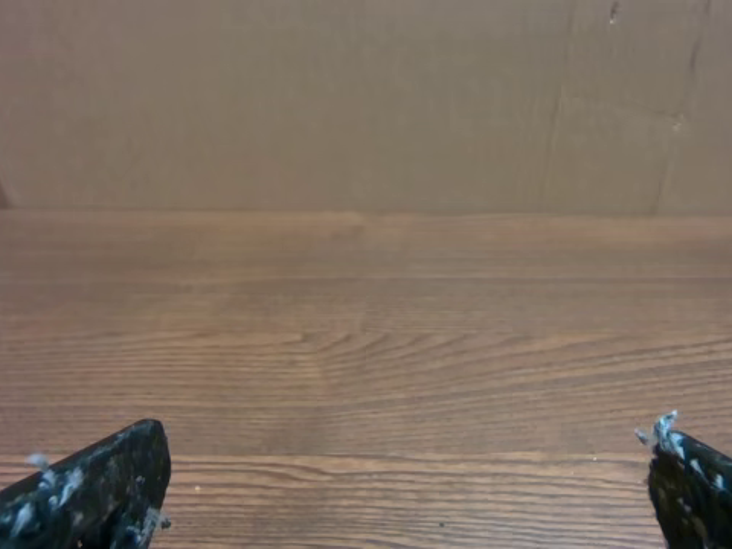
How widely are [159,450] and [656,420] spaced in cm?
31.9

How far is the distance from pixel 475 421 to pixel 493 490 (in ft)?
0.169

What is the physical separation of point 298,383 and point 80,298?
24.8 centimetres

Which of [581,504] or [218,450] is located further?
[218,450]

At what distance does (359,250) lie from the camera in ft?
1.742

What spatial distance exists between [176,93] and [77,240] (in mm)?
198

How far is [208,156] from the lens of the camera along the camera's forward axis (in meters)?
0.611

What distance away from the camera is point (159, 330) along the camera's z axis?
427 millimetres

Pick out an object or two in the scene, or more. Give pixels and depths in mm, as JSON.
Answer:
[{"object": "cardboard wall", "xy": [308, 92], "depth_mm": 562}]

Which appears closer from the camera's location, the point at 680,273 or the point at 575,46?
the point at 680,273

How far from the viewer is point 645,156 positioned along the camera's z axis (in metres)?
0.563

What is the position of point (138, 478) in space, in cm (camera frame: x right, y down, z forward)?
(-3.9, 3.5, 9.0)

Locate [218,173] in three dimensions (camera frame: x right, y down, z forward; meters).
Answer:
(-0.176, -0.123, 0.620)

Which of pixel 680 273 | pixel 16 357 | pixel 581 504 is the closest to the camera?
pixel 581 504

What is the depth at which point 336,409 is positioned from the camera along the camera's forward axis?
0.336 meters

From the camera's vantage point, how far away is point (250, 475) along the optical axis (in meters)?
0.295

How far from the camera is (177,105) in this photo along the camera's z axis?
1.917 ft

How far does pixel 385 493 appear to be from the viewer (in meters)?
0.278
